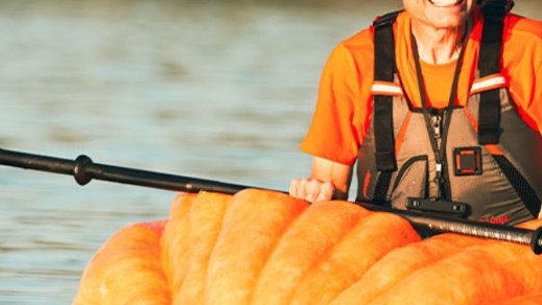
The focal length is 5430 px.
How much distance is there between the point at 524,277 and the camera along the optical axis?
20065mm

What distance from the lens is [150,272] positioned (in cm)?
2092

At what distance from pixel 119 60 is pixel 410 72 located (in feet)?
147

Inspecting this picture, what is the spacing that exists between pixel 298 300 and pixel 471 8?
142 centimetres

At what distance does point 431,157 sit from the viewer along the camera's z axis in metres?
20.9

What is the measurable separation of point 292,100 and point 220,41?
22.4 metres

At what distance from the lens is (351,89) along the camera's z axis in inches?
824

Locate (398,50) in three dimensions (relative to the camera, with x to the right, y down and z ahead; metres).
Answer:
(0.49, -0.39, 20.85)

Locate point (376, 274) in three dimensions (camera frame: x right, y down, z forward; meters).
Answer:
(0.38, 0.44, 19.78)

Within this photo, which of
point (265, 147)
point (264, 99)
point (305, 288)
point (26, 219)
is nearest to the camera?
point (305, 288)

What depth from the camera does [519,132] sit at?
20.7 metres

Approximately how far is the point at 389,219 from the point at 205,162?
18.3 metres

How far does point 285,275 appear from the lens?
19829mm

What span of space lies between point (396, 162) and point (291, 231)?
103cm

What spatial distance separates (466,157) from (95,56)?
46.0 metres

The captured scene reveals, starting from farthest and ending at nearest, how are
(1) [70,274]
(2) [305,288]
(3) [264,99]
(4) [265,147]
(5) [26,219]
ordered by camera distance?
(3) [264,99]
(4) [265,147]
(5) [26,219]
(1) [70,274]
(2) [305,288]

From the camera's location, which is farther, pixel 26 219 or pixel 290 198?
pixel 26 219

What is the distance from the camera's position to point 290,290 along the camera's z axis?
1984 centimetres

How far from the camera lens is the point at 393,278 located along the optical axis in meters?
19.7

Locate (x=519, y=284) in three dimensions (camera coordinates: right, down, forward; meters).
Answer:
(0.92, 0.49, 20.00)

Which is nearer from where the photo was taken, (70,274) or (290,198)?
(290,198)

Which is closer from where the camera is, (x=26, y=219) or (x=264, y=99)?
(x=26, y=219)

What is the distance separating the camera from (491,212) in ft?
69.0
